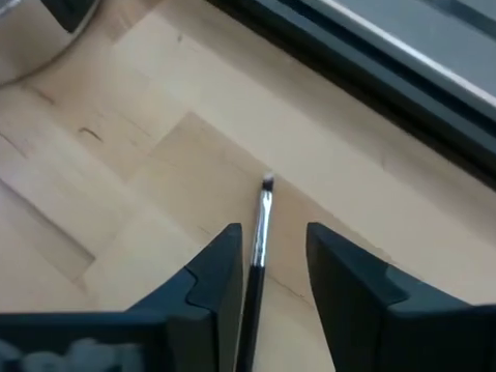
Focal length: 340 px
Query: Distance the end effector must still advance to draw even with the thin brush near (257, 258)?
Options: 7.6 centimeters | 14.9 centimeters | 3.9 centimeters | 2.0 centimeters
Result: 2.0 centimeters
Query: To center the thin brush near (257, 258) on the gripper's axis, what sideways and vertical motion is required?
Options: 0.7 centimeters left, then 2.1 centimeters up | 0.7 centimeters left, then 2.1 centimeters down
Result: 0.7 centimeters left, then 2.1 centimeters down
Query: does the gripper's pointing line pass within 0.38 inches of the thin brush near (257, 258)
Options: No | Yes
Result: No
